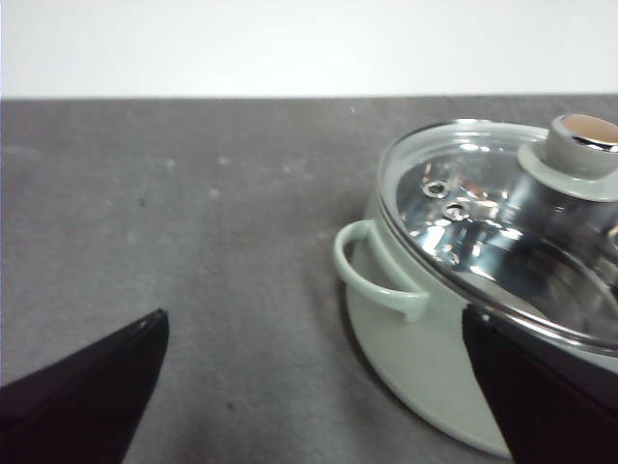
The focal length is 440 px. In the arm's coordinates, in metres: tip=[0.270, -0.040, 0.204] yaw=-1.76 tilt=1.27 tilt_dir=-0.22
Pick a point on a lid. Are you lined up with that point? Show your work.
Lid: at (502, 226)
Where the gripper would land if lowered straight down: below the picture
Gap right in the picture: about 0.189 m
Gap up in the picture: about 0.244 m
Picture right, in the arm's axes = (cos(yaw), sin(yaw)) = (cos(-1.76), sin(-1.76)) = (-0.188, -0.982)
Picture up, in the arm's axes = (-sin(yaw), cos(yaw)) = (0.982, -0.188)
Move = gap right * picture right + gap up * picture up = 0.189 * (-0.188, -0.982) + 0.244 * (0.982, -0.188) = (0.204, -0.231) m
New position = tip + move = (0.270, -0.040) + (0.204, -0.231) = (0.474, -0.271) m
Length of the move = sqrt(0.204^2 + (-0.231)^2) = 0.308 m
Lined up (within 0.02 m)? 0.308 >= 0.02, so no
